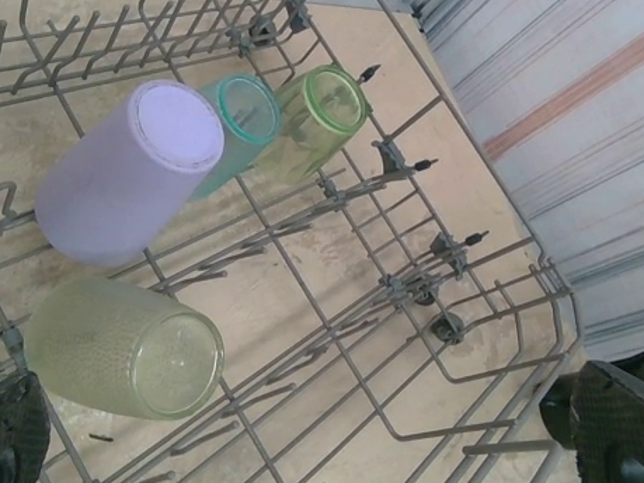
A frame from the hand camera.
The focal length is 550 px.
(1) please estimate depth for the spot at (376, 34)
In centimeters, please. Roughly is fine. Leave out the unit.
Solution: 75
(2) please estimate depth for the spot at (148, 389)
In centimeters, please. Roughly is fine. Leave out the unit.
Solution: 28
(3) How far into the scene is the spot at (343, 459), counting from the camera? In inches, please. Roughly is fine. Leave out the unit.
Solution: 19
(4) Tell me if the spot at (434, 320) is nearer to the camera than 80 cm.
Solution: yes
